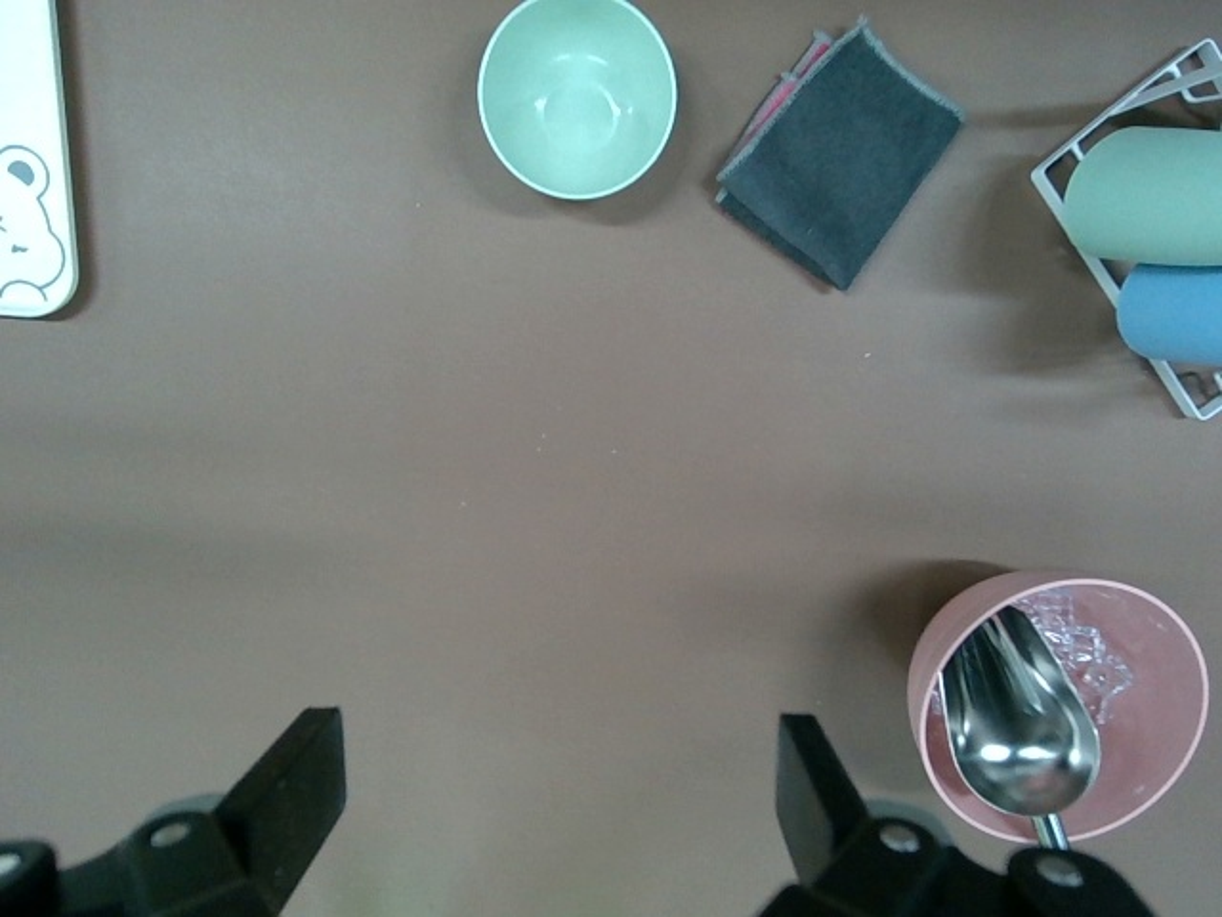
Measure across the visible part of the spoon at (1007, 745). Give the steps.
Actual size ≈ 9.5 cm
Edge pixels: (963, 774), (1079, 700)
Size in the image = √((1079 − 963)² + (774 − 700)²) = 138 px
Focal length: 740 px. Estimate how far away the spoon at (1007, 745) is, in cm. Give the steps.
Distance = focal length × actual size ÷ size in the image = 740 × 9.5 ÷ 138 = 50.9 cm
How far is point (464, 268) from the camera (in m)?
0.515
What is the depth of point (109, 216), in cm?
50.2
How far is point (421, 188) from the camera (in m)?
0.503
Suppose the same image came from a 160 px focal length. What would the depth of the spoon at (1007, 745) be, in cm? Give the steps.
Distance = focal length × actual size ÷ size in the image = 160 × 9.5 ÷ 138 = 11.0 cm
